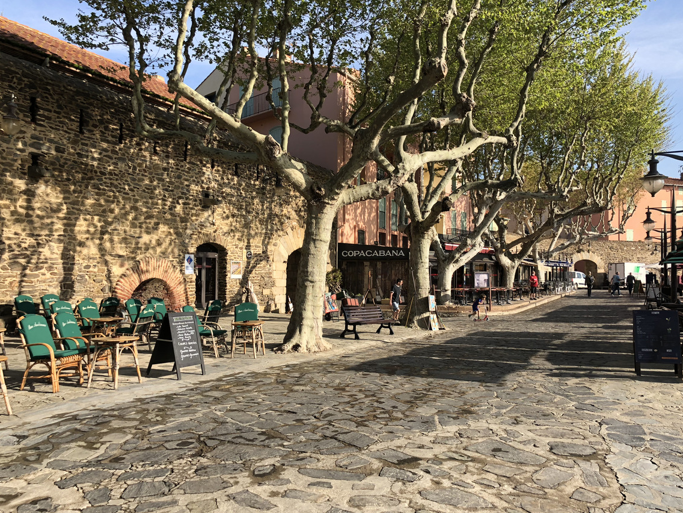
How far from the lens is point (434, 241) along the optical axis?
1993 centimetres

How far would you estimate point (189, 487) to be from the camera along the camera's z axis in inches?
136

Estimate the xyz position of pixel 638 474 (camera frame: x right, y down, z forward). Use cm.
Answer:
(223, 163, 371)

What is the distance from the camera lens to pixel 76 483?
3539 millimetres

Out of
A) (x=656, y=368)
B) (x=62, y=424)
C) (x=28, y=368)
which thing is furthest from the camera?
(x=656, y=368)

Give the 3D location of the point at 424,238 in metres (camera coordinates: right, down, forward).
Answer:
(2.39, -0.51, 14.41)

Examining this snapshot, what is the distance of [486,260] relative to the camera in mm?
27731

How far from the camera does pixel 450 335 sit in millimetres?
13175

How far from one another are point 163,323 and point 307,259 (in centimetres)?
344

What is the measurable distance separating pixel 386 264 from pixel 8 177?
16034mm

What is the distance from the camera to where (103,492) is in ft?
11.1

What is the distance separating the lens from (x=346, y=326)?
12.7 meters

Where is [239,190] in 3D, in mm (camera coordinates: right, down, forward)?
(-3694, -2387, 18224)

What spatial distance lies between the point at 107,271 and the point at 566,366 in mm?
11659

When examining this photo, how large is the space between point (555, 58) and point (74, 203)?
1441 cm

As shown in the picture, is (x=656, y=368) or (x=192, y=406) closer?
(x=192, y=406)

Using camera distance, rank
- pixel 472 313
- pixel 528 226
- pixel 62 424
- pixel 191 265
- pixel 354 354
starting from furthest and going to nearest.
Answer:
pixel 528 226, pixel 472 313, pixel 191 265, pixel 354 354, pixel 62 424

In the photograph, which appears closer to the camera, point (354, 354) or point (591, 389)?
point (591, 389)

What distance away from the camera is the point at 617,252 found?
57.3 metres

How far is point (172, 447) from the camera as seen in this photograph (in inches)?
167

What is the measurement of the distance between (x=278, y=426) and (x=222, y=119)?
242 inches

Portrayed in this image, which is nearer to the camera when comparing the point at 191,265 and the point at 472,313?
the point at 191,265

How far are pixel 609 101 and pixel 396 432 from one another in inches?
819
